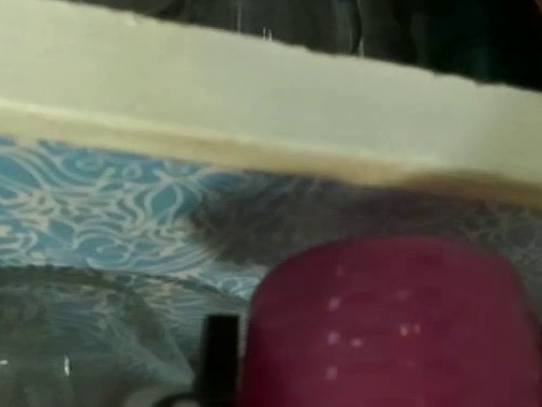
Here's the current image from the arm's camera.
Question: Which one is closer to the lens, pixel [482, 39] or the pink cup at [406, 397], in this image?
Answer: Pretty sure it's the pink cup at [406, 397].

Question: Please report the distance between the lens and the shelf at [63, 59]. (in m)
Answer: About 0.129 m.

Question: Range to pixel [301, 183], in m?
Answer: 0.153 m from the camera.

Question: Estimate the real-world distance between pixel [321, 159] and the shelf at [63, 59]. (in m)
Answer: ~0.048 m

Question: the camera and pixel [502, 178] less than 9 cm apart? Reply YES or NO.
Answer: NO

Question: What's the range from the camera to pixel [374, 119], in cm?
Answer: The camera is 14.8 cm from pixel [374, 119].

